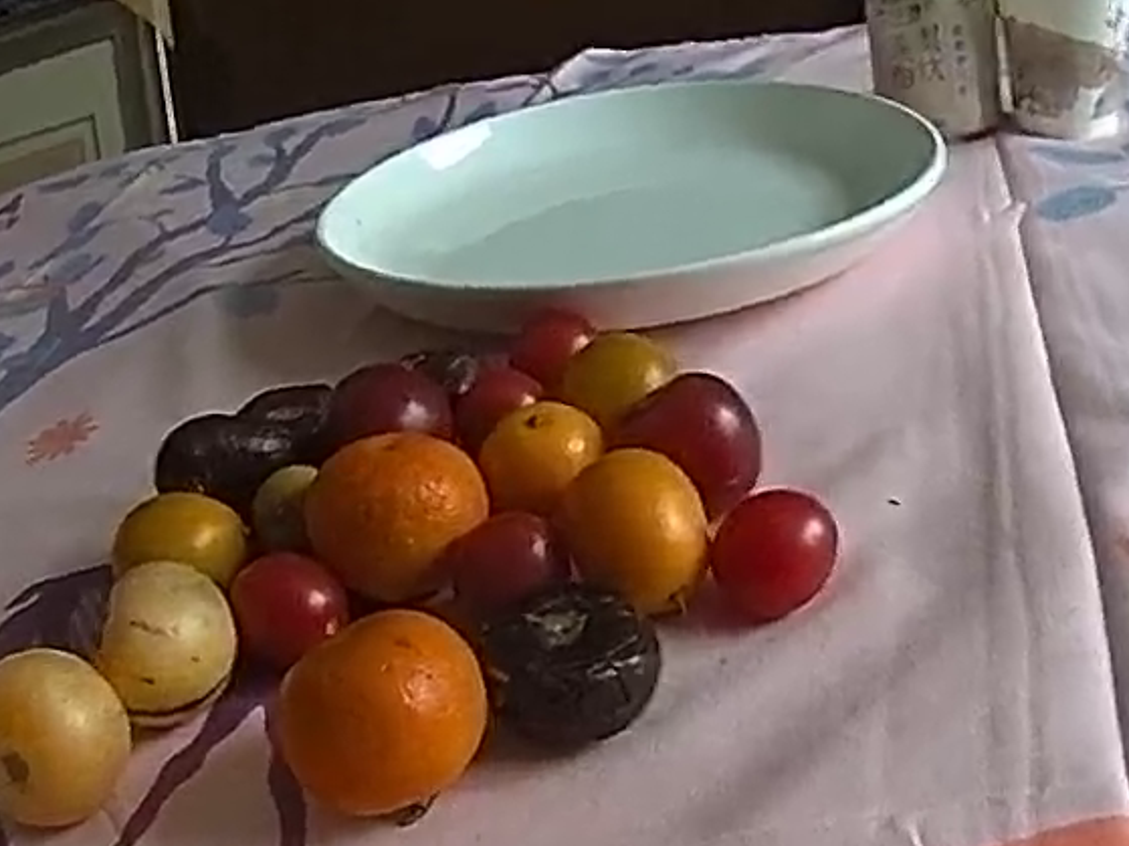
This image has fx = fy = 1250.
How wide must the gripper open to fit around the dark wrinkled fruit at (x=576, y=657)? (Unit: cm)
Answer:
3.8
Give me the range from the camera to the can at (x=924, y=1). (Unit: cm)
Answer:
53.0
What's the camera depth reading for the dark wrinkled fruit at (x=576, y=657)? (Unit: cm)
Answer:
26.7
